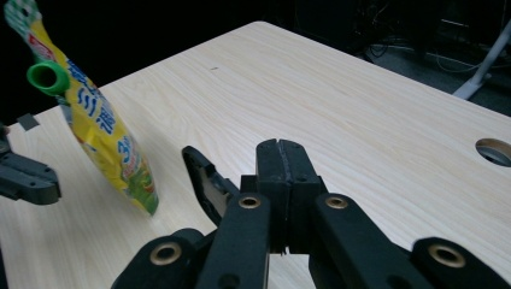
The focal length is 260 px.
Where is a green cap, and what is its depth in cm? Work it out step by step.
Location: (47, 75)
Opposite edges: (38, 88), (60, 67)
Size in the image = √((60 - 38)² + (88 - 67)²) = 30 px
Actual size ≈ 1.9 cm
Depth = focal length · actual size / size in the image = 260 · 1.9 / 30 = 16.5 cm
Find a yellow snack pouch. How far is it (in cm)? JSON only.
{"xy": [107, 141], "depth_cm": 22.8}
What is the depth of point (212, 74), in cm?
49.9
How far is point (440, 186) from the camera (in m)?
0.307
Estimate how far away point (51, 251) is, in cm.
28.0
